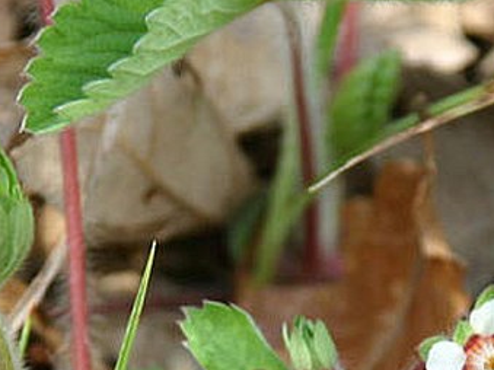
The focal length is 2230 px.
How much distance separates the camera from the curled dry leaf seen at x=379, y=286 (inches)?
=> 8.7
